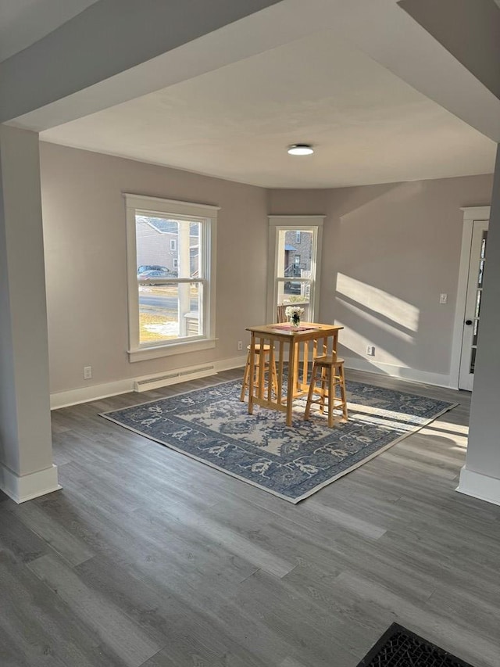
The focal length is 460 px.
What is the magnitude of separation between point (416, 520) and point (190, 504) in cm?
134

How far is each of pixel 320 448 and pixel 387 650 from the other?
192 cm

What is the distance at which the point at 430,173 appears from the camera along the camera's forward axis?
5.31 m

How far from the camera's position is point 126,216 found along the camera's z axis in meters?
4.86

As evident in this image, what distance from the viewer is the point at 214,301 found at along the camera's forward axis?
6.01m

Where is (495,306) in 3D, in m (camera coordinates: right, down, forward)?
(1.47, -0.16, 2.77)

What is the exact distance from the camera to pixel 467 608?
6.63ft

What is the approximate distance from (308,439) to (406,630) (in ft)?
6.55

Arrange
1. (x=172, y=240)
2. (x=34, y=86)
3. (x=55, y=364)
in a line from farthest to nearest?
(x=172, y=240) > (x=55, y=364) > (x=34, y=86)

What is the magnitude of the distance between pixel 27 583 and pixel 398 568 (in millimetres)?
1744

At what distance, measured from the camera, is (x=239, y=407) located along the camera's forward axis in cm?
466

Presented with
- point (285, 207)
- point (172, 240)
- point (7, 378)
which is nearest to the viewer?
point (7, 378)

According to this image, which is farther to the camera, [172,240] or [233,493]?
[172,240]

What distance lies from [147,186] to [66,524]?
3625 mm

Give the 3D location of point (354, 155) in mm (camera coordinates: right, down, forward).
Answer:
(986, -1685, 4387)

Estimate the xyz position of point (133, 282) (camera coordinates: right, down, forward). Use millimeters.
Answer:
(-1263, -549, 5016)

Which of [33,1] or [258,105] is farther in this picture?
[258,105]

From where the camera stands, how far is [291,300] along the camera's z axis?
6500mm

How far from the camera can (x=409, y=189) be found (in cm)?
577

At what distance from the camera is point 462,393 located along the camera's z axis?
17.8 ft

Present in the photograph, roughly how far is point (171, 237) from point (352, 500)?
3.69 meters

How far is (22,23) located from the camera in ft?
6.76

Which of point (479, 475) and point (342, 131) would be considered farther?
point (342, 131)
